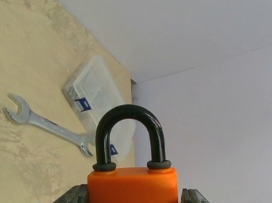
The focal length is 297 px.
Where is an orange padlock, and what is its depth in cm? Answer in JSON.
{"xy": [131, 197], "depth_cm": 12.6}
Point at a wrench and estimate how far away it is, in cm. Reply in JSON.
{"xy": [46, 123], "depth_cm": 49.5}
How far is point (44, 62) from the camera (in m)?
0.526
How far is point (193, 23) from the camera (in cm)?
70.6
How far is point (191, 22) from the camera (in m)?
0.702
